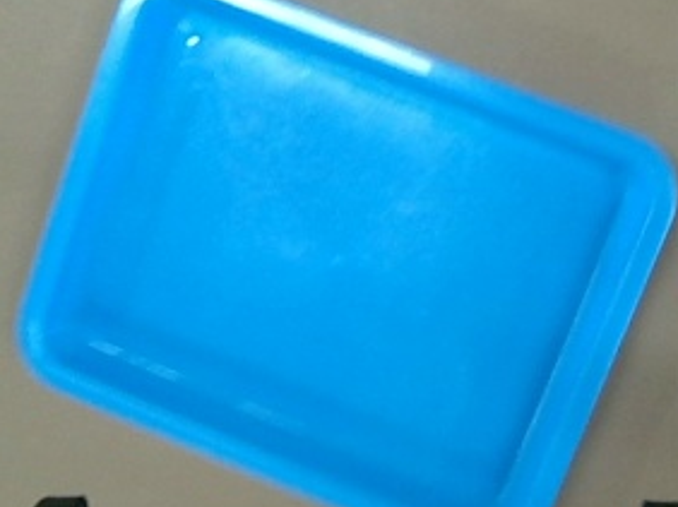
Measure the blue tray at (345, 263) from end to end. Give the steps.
Physical span ≈ 33.3 cm
Endpoints: (73, 156), (606, 370)
Span in pixels = √((606 − 73)² + (370 − 156)²) = 574 px
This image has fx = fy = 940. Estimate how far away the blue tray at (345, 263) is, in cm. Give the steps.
Distance from the camera = focal length × physical span / span in pixels = 940 × 33.3 / 574 = 54.5 cm
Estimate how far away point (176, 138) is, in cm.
56.3
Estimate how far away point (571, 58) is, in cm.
53.4
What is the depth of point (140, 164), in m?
0.567
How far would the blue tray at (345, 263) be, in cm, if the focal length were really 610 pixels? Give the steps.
Distance from the camera = focal length × physical span / span in pixels = 610 × 33.3 / 574 = 35.4 cm
